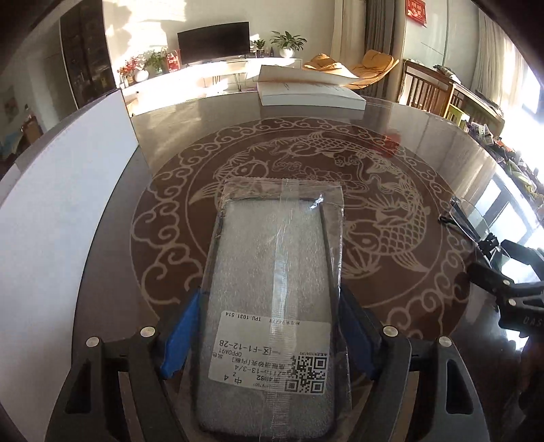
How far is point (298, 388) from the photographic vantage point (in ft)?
0.242

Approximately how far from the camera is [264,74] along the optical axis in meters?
0.335

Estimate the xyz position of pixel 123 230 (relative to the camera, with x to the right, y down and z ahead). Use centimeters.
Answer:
(-13.2, -0.6, 16.1)

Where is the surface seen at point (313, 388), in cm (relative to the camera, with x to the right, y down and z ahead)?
(2.1, 6.8, 7.5)

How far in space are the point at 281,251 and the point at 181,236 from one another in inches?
3.43

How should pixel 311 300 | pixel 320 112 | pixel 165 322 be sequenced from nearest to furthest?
pixel 165 322
pixel 311 300
pixel 320 112

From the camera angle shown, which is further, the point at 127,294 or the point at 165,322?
the point at 127,294

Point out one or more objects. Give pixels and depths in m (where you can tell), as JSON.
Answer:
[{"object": "white board", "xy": [68, 190]}, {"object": "thick white book", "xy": [306, 88], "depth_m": 0.325}, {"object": "clear plastic bag", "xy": [275, 279]}, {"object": "glass table", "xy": [442, 170]}]

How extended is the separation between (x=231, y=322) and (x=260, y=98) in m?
0.382

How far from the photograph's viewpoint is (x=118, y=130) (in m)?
0.194

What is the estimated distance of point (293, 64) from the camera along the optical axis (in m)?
1.922

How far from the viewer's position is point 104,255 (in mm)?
145

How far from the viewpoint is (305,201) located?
0.423ft

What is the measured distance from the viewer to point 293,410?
0.223ft

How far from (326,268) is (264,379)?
0.213ft

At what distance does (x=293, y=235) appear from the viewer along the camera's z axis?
0.115 meters

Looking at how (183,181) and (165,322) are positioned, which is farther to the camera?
(183,181)

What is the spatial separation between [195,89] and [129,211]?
2.603 m
